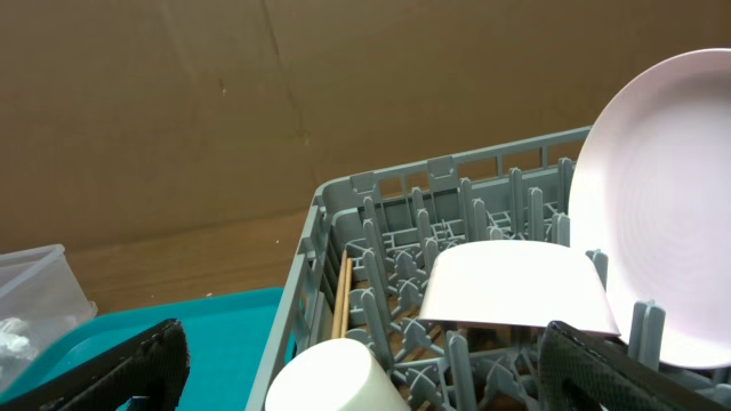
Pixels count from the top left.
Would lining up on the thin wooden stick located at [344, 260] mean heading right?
No.

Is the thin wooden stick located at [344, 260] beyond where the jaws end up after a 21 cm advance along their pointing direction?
Yes.

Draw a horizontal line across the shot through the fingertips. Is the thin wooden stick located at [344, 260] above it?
Yes.

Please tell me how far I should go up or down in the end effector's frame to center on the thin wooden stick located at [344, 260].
16.4 cm down.

